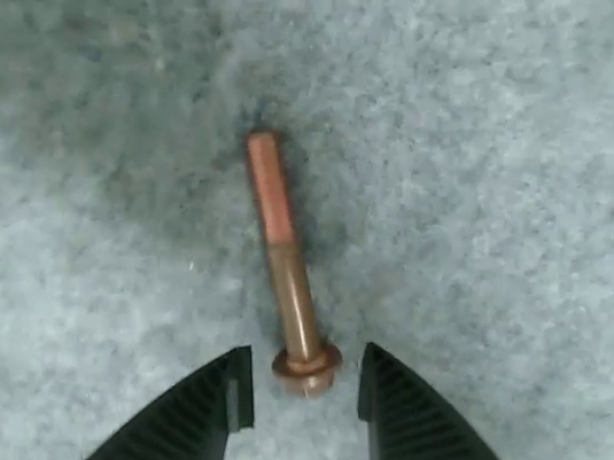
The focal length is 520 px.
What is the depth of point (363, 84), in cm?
12.9
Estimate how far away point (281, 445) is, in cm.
17.9
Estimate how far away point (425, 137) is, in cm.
13.5
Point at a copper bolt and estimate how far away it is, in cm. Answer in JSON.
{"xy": [282, 258], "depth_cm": 13.8}
